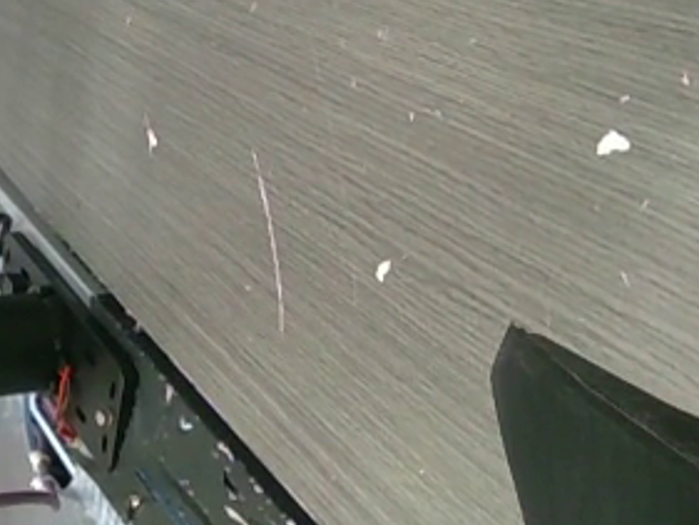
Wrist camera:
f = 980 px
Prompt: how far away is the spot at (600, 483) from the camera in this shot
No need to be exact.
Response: 0.11 m.

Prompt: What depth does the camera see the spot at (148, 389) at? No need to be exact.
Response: 0.52 m.

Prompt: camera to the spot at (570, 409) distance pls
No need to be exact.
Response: 0.12 m.

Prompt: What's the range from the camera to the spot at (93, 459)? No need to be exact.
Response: 0.57 m.

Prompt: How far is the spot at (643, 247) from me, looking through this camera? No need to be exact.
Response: 0.28 m.

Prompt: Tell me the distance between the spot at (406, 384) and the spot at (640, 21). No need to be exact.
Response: 0.15 m.

